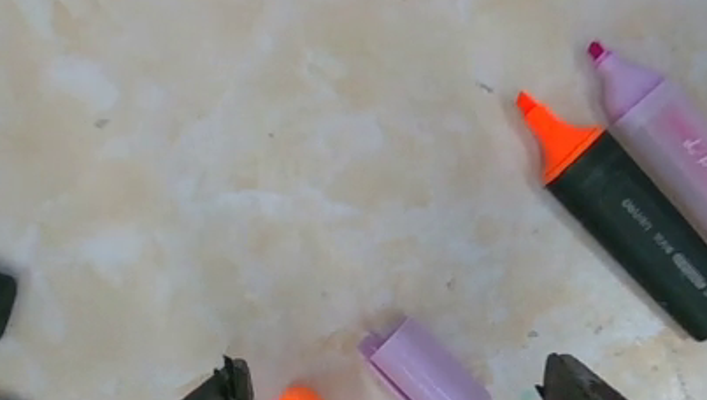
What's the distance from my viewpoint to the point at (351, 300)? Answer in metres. Roughly 0.251 metres from the viewpoint.
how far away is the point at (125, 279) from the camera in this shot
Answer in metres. It's 0.255 metres away.
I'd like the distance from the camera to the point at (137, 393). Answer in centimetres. It's 24.9 centimetres away.
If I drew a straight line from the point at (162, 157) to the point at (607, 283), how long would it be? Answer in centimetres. 15.5 centimetres
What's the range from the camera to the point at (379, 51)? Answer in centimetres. I'd say 26.4 centimetres.
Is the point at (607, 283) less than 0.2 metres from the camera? no
